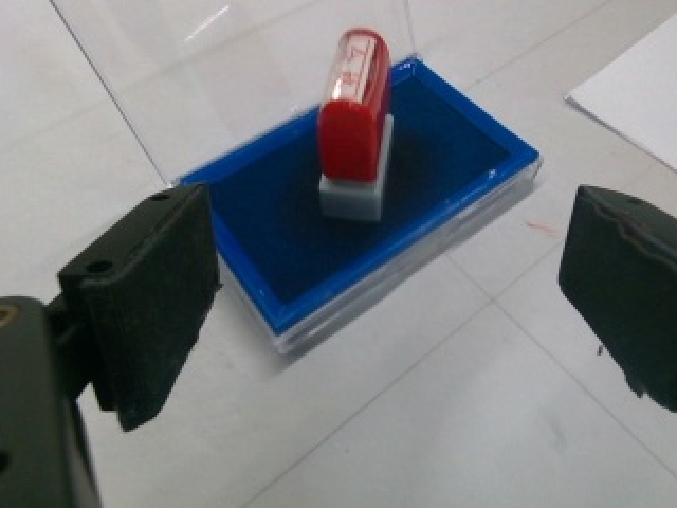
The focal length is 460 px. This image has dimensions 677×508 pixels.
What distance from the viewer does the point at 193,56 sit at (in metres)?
0.26

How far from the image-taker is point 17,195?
0.713ft

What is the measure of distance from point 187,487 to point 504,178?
162 millimetres

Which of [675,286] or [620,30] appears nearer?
[675,286]

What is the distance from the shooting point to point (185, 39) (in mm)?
271

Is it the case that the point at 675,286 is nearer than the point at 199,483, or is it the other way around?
the point at 675,286

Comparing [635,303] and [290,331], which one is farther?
[290,331]

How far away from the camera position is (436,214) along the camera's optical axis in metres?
0.18

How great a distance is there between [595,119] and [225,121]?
0.18m

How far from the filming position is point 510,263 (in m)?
0.18

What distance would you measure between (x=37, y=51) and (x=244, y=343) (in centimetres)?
23.0

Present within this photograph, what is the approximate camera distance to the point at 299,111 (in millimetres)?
235

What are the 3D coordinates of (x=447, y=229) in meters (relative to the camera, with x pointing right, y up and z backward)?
(0.044, 0.010, -0.183)

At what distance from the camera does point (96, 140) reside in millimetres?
233

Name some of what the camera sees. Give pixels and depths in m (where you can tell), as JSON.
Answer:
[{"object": "red stamp", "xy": [354, 123], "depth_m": 0.145}, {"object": "clear lid", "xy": [216, 75]}]

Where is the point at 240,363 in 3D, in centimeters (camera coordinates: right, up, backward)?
(-3.6, -4.0, -16.9)

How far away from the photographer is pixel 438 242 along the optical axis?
18.7 cm

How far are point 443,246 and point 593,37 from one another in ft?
0.55
